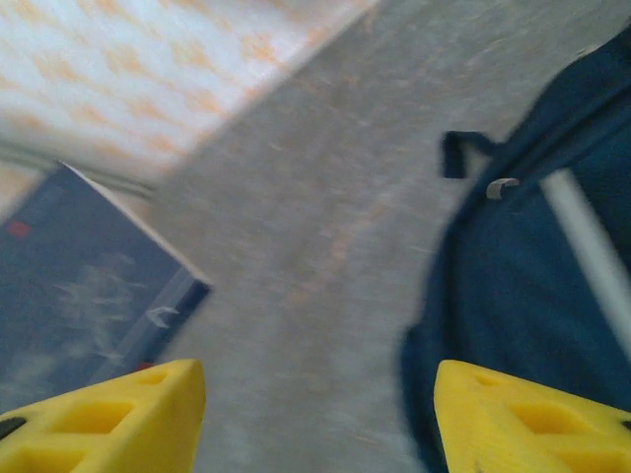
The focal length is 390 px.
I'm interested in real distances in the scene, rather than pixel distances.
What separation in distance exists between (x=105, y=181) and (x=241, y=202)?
37.5 cm

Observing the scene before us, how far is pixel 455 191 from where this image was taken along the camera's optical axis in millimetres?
337

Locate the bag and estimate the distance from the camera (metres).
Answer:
(523, 297), 0.182 metres

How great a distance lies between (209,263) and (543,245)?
18.90 inches

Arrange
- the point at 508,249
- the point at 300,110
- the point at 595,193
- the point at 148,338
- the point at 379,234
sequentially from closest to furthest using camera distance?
the point at 148,338
the point at 595,193
the point at 508,249
the point at 379,234
the point at 300,110

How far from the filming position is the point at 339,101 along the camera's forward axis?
0.46 metres

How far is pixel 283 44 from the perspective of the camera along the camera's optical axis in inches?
21.13

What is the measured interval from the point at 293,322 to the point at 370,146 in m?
0.21

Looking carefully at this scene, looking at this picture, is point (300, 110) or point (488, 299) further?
point (300, 110)

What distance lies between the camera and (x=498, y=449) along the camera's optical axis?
2.50 inches

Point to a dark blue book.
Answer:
(79, 286)

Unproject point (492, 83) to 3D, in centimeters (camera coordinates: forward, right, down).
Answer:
(33.4, 15.1, -13.1)

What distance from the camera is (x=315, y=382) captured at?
15.64 inches

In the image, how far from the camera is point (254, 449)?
1.428 ft

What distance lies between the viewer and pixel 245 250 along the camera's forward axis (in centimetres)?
52.0

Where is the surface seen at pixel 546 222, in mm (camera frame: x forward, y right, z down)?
(173, 103, -5)

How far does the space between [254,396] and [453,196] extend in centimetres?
31.8

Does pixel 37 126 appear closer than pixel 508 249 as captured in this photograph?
No

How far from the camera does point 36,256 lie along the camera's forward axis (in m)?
0.17
